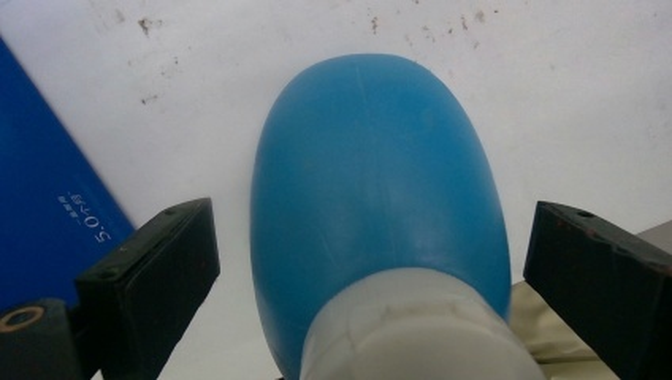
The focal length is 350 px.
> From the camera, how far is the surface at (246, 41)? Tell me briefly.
The camera is separated from the surface at (246, 41) by 7.5in.
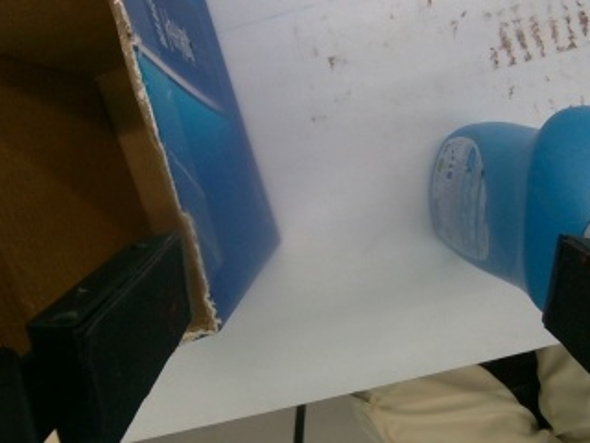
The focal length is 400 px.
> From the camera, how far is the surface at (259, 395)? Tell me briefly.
The camera is separated from the surface at (259, 395) by 12.8in.
